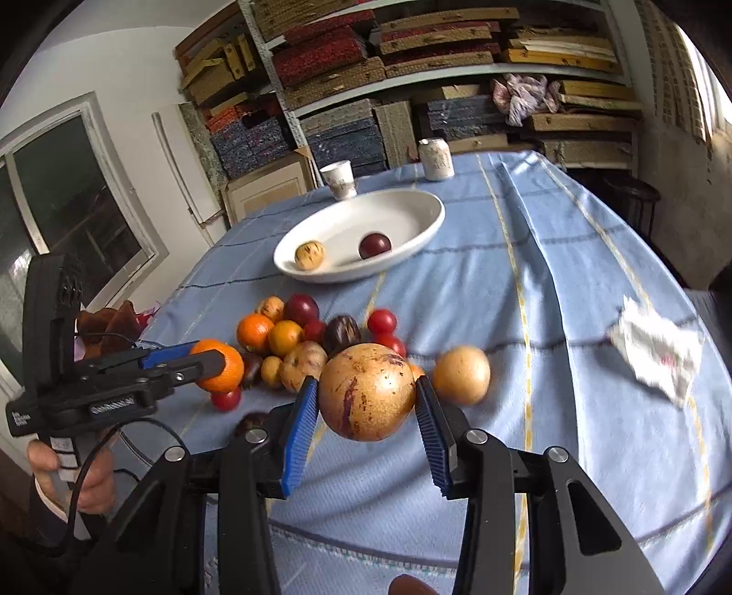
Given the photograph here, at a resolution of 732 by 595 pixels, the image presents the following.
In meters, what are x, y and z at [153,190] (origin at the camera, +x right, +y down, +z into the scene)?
(-1.161, -0.661, 1.092)

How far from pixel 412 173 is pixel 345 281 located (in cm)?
42.3

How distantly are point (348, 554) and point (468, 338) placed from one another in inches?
7.35

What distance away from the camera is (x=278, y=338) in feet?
0.852

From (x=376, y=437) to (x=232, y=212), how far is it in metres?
1.781

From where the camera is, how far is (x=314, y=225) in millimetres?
471

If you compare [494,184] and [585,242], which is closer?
[585,242]

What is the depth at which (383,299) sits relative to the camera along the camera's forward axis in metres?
0.301

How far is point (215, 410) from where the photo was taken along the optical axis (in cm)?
24.5

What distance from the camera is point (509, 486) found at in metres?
0.054

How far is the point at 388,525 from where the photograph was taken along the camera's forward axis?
127 mm

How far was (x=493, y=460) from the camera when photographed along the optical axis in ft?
0.214

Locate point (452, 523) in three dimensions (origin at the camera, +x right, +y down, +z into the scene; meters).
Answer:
(0.048, 0.119, 0.121)

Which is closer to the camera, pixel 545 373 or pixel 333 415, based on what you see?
pixel 333 415

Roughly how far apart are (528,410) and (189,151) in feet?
6.270

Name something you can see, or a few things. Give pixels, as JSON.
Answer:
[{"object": "crumpled tissue", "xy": [659, 357]}]

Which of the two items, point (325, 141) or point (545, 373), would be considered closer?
point (545, 373)

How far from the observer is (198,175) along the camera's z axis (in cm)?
135.3
